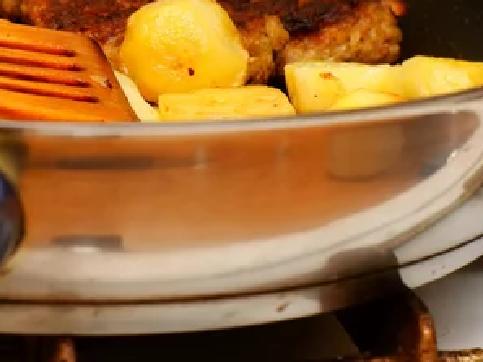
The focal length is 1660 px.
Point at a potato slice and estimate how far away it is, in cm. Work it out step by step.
Location: (226, 104)
Endpoints: (158, 106), (288, 101)
Size in pixels = sqrt((288 - 158)^2 + (106 - 101)^2) = 130 px
True size: about 3.7 cm
Depth = focal length * true size / size in pixels = 1660 * 3.7 / 130 = 47.2 cm
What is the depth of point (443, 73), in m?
0.479
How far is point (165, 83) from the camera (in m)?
0.497
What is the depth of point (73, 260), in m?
0.369
